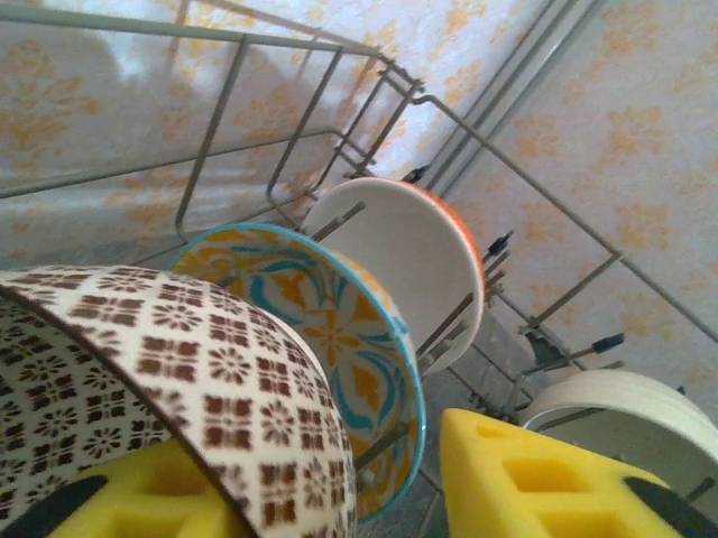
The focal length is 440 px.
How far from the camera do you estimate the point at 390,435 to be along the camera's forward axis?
14.8 centimetres

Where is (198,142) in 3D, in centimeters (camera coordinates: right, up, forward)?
(-10.6, 7.9, 28.0)

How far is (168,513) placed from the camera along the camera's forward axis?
5.8 cm

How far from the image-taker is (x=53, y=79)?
0.652ft

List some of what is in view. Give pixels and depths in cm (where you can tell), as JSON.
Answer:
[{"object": "brown-and-white patterned bowl", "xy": [226, 371]}, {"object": "cream bowl", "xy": [611, 409], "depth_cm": 22.5}, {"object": "blue-and-orange bowl", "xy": [327, 325]}, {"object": "rack", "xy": [212, 122], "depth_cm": 27.6}]

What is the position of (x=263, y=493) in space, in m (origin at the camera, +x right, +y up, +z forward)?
(-0.013, -0.029, 0.055)

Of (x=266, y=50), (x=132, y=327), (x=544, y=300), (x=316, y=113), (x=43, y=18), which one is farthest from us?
(x=544, y=300)

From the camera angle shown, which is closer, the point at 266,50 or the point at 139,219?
the point at 266,50

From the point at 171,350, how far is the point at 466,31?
402mm

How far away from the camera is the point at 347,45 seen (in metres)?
0.303

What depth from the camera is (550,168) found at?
47.9cm

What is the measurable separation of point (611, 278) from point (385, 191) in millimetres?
364

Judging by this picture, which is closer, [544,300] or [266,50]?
[266,50]

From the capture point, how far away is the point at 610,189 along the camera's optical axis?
447 millimetres

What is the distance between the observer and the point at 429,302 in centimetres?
22.0

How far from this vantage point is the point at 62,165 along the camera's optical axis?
0.231 m

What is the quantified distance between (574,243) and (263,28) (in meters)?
0.385

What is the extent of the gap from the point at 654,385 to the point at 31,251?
363mm
